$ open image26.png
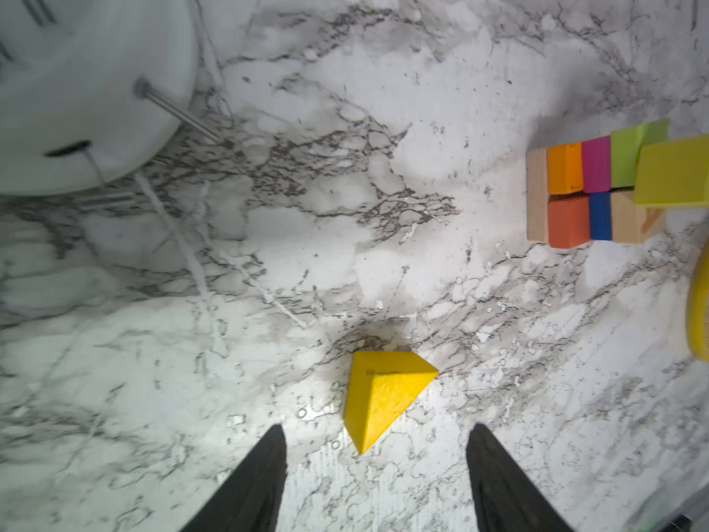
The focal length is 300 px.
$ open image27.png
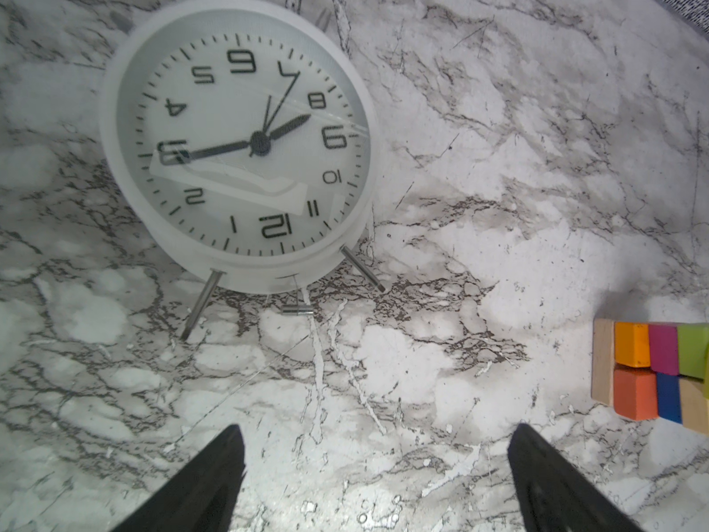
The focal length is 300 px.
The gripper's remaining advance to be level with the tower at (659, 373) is 9.3 cm.
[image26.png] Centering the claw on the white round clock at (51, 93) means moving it 7.7 cm left and 9.2 cm up.
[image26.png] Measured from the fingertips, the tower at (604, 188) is 19.6 cm away.
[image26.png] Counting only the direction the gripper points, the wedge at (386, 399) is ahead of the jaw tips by 4.7 cm.
